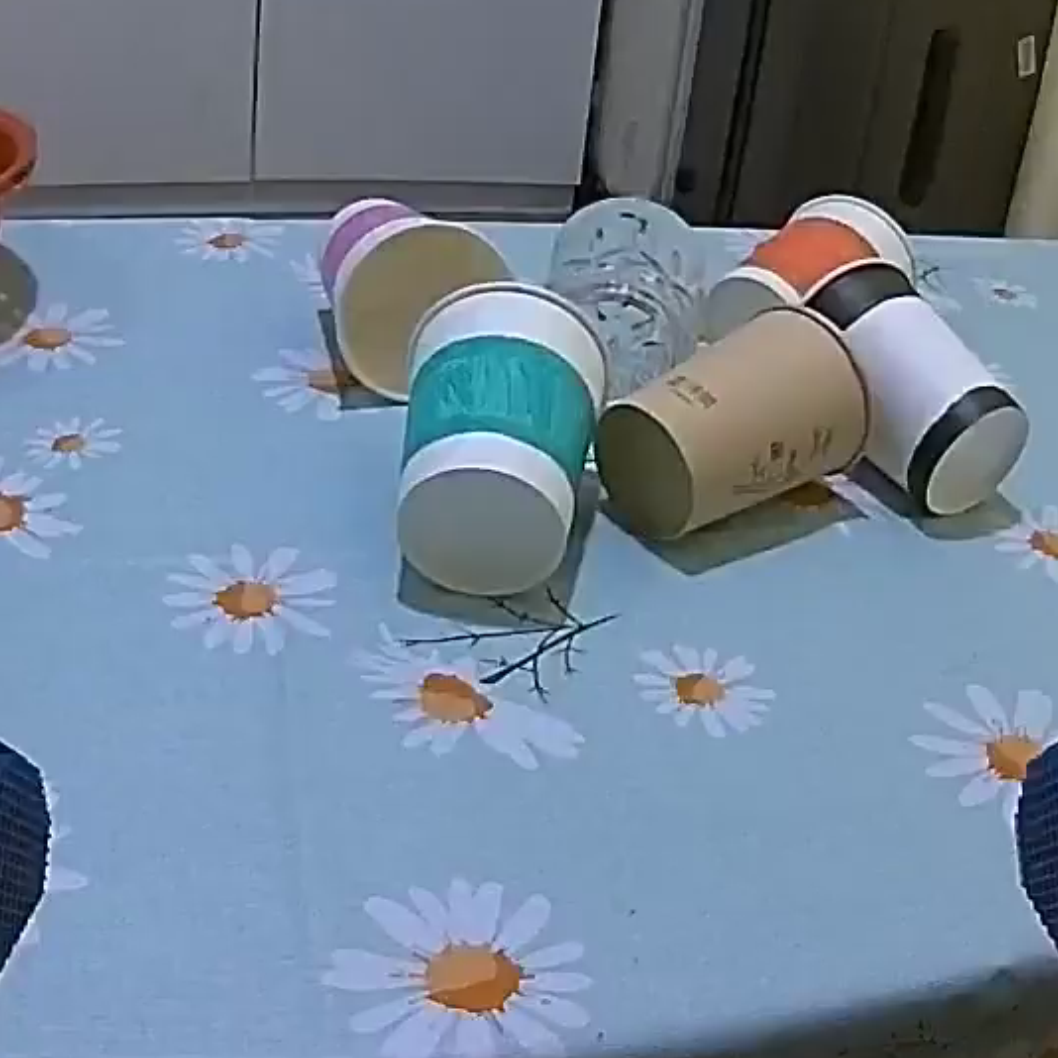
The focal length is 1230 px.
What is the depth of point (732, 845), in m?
0.31
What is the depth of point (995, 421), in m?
0.45
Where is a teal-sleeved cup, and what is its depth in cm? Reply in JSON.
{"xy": [498, 436], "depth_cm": 37.7}
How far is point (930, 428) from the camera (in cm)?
44.8
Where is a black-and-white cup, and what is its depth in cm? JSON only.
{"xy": [934, 377], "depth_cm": 45.5}
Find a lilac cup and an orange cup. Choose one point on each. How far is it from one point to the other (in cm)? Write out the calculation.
Lilac cup: pixel (389, 288), depth ~ 48.1 cm
Orange cup: pixel (815, 258), depth ~ 54.1 cm
Difference across the image ~ 18.5 cm
Depth difference = 54.1 - 48.1 = 6.0 cm
Straight-line distance = sqrt(difference across the image**2 + depth difference**2) = sqrt(18.5**2 + 6.0**2) = 19.4 cm
